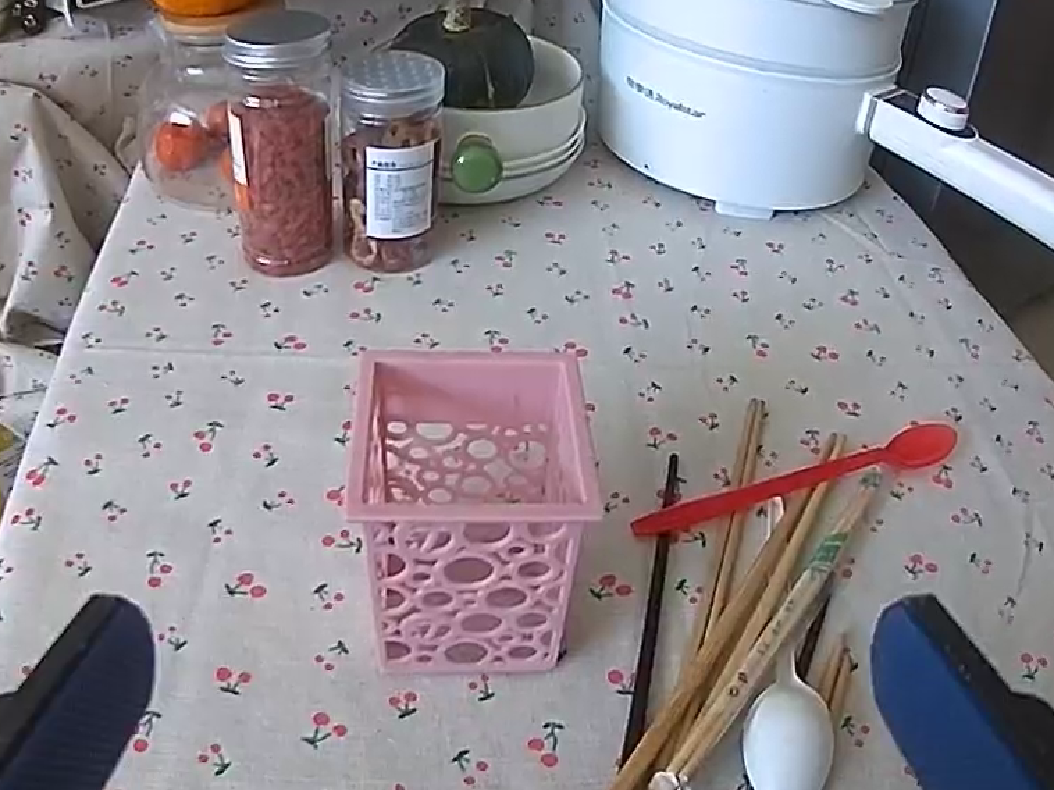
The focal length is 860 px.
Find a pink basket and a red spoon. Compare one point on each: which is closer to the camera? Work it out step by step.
Pink basket: pixel (495, 552), depth ≈ 26.1 cm
Red spoon: pixel (921, 445), depth ≈ 40.4 cm
Compare the depths: 26.1 < 40.4
Closer to the camera: pink basket
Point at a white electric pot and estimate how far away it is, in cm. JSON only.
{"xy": [751, 56], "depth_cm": 49.3}
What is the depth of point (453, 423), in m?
0.31
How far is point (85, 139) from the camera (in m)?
0.59
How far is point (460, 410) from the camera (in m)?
0.31
